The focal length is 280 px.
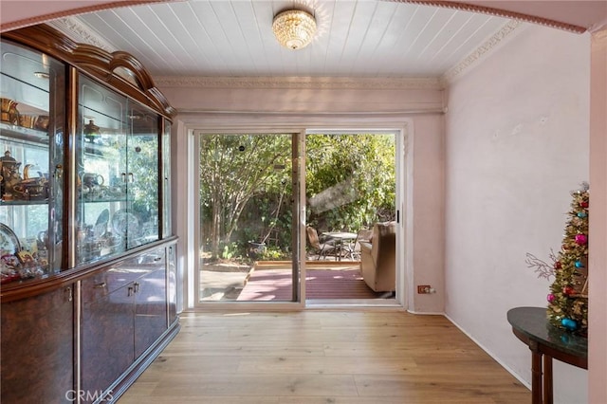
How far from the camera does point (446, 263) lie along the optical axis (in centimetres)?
291

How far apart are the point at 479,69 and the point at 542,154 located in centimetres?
103

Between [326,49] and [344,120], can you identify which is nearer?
[326,49]

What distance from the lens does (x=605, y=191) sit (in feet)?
2.84

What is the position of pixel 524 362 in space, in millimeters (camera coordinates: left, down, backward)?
(-1462, 1061, -1860)

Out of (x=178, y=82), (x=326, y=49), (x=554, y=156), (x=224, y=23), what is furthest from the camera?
(x=178, y=82)

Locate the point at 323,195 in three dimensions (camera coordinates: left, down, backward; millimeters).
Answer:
(-293, -89, -4051)

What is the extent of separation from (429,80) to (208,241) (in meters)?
2.91

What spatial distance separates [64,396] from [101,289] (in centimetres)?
51

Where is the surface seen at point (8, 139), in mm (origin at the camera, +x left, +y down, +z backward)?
(1481, -311, -1413)

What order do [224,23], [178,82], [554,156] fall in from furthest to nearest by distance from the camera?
[178,82] → [224,23] → [554,156]

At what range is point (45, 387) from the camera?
1.30m

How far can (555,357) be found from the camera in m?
1.13

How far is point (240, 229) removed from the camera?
3125mm

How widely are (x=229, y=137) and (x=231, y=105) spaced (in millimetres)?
339

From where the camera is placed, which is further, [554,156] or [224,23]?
[224,23]

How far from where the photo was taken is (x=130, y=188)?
7.09 feet

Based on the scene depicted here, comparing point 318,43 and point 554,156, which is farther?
point 318,43

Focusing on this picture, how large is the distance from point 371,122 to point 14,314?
2962 mm

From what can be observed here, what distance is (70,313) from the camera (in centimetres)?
142

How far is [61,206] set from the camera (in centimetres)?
147

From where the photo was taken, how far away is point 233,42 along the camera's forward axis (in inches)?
87.4

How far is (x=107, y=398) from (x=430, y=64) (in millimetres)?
3510
